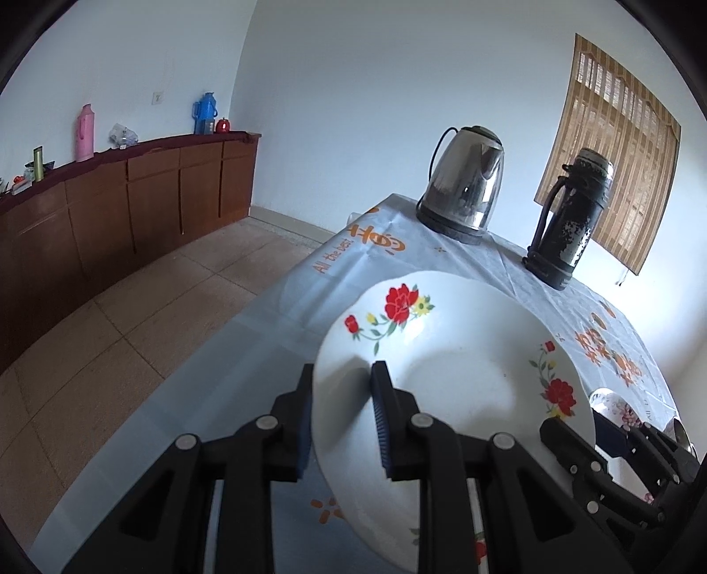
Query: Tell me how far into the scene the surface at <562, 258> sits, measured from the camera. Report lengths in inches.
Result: 17.2 in.
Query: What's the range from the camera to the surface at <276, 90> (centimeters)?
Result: 161.7 cm.
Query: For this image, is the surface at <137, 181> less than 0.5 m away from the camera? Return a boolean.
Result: False
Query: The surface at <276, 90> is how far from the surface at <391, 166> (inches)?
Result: 45.5 in.
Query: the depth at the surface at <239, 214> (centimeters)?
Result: 216.0 cm.
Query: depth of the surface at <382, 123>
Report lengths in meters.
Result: 1.532 m.
